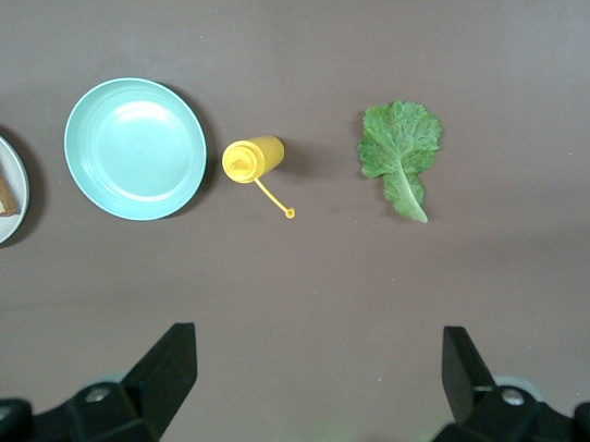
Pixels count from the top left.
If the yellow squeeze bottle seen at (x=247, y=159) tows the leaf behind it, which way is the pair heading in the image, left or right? Left
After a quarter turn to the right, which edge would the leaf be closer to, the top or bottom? Bottom
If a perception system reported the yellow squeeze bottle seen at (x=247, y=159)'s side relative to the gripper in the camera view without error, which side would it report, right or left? Left
